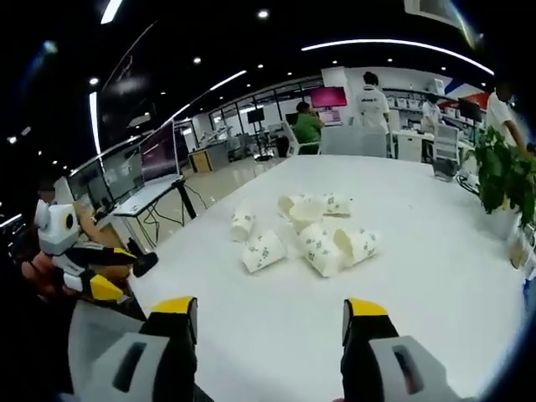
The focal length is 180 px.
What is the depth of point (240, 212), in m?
0.458
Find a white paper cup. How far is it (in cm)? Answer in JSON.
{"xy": [322, 253], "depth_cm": 28.8}
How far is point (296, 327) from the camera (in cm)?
22.8
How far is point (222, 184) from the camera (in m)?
3.471
